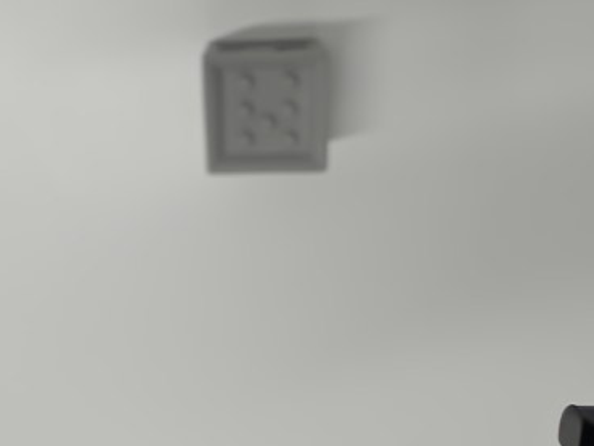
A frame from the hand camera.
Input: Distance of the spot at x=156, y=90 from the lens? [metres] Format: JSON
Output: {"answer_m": 0.403}
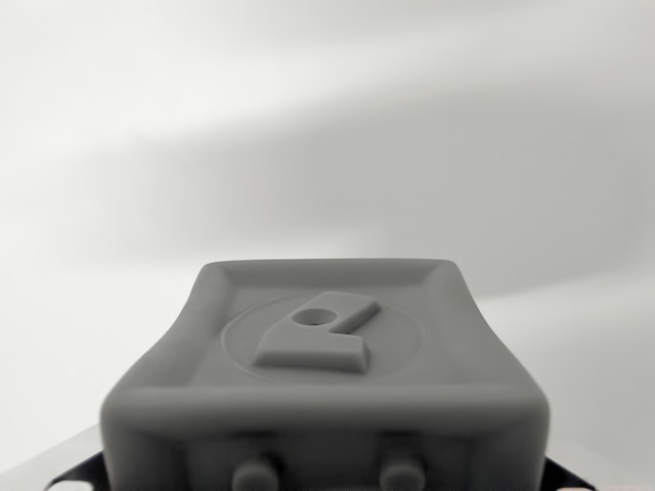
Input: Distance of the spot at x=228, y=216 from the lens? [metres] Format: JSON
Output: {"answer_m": 0.185}
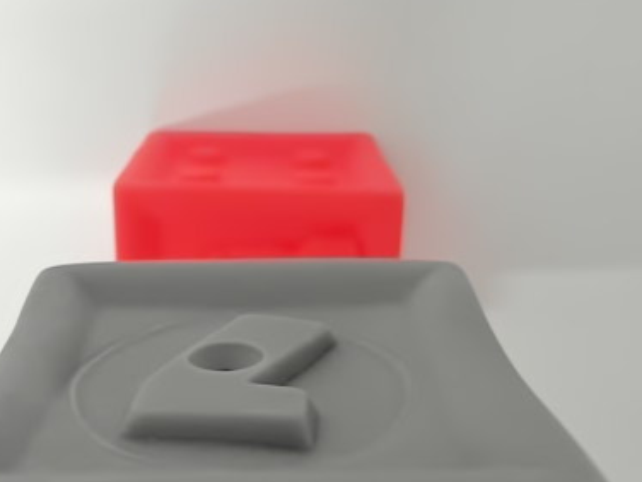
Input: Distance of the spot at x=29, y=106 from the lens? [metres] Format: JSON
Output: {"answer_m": 0.201}
